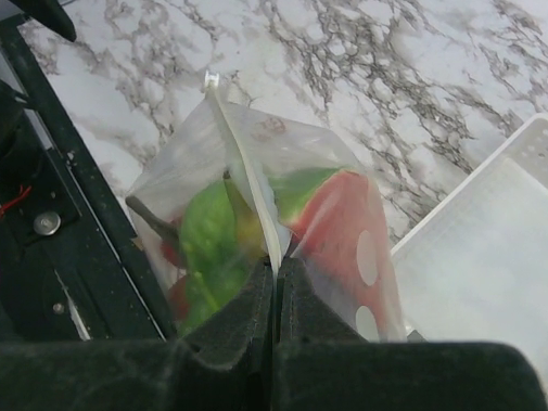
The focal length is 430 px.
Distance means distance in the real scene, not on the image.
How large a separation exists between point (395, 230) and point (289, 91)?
0.770 ft

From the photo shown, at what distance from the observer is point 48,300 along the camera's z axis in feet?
1.56

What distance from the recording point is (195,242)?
0.697 ft

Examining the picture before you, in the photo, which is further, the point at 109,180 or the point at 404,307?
the point at 109,180

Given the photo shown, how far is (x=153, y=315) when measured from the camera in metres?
0.47

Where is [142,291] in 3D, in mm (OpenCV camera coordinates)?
(-145, 95, 480)

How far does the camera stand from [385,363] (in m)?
0.03

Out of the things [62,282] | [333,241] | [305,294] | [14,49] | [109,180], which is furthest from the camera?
[14,49]

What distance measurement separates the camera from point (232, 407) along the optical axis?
0.05 metres

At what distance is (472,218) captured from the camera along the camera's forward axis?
1.613ft

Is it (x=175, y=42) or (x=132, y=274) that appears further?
(x=175, y=42)

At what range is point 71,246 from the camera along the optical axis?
0.50 meters

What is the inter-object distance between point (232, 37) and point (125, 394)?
25.13 inches

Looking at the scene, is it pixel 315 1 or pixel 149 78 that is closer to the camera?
pixel 149 78

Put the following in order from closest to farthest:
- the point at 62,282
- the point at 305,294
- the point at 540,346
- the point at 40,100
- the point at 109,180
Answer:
the point at 305,294, the point at 540,346, the point at 62,282, the point at 109,180, the point at 40,100

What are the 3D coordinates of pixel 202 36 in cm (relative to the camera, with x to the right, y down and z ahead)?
(-10.2, -24.2, 61.7)

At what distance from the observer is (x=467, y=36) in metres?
0.60

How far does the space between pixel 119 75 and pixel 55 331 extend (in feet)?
1.11

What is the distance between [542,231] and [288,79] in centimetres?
37.4

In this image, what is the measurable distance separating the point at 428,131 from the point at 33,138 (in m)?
0.49

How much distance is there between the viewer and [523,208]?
1.619ft

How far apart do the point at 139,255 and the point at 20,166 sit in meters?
0.17

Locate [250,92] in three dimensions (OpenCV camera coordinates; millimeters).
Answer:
(-31, -151, 576)
